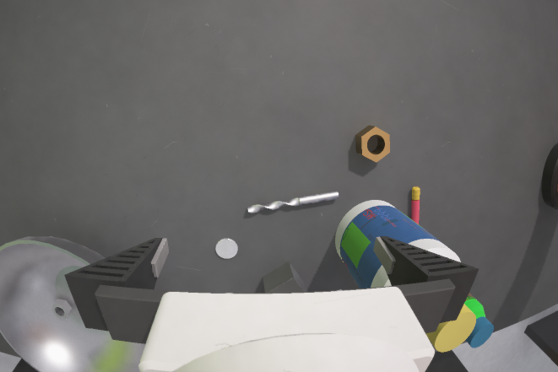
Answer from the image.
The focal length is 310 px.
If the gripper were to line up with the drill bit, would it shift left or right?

Right.

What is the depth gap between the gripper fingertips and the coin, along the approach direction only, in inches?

4.1in.

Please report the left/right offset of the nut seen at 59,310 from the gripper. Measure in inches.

Left 8.6in.

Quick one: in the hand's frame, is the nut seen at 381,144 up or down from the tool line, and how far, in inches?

Up 1.0in.

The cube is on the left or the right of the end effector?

Right.

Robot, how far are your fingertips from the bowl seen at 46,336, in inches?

11.7in.

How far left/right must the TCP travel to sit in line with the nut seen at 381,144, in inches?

Right 3.8in.

